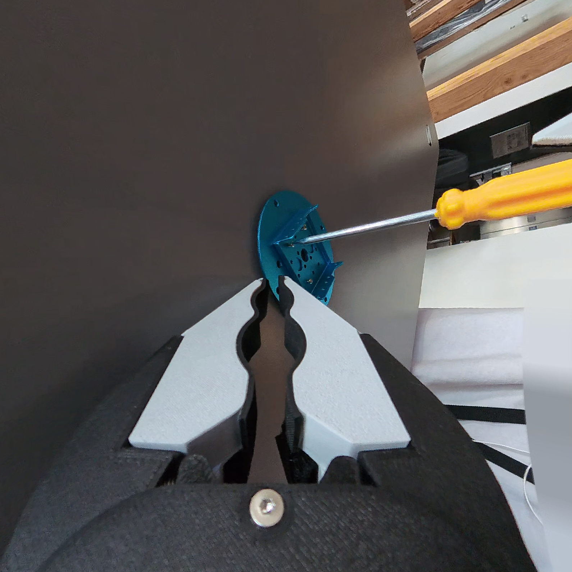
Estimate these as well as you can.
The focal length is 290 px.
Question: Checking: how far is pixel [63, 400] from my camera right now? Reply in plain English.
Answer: The distance between the lens and pixel [63, 400] is 80 millimetres.

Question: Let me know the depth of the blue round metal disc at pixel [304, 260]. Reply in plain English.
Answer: Relative to the camera, the blue round metal disc at pixel [304, 260] sits at a depth of 184 millimetres.

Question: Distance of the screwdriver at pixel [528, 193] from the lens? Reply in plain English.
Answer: The camera sees the screwdriver at pixel [528, 193] at a depth of 112 millimetres.

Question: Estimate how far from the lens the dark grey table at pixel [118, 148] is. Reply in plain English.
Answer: From the look of it, the dark grey table at pixel [118, 148] is 105 millimetres from the camera.

